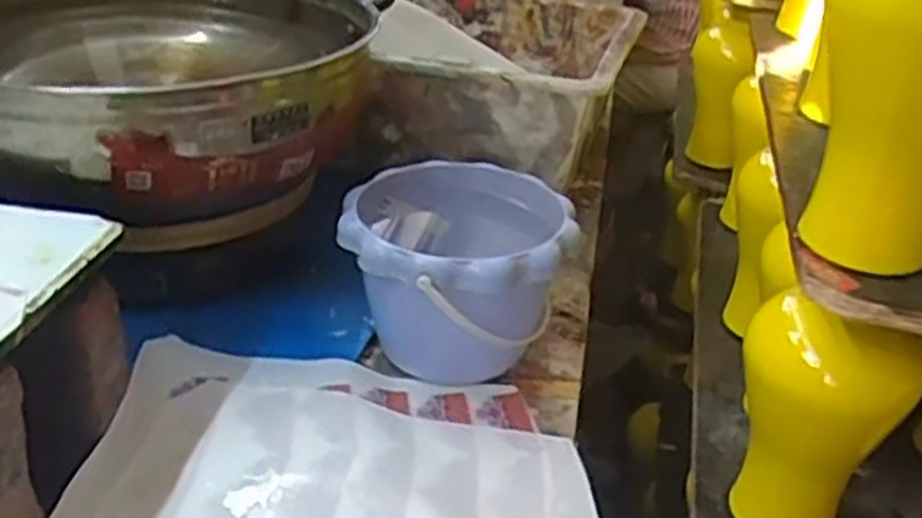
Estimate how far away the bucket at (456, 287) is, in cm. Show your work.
Endpoints: (335, 235), (580, 235)
Physical size ~ 17.5 cm
Size in the image = 580 - 335 = 245 px
Focal length ~ 920 px
Distance = focal length * physical size / size in the image = 920 * 17.5 / 245 = 65.7 cm
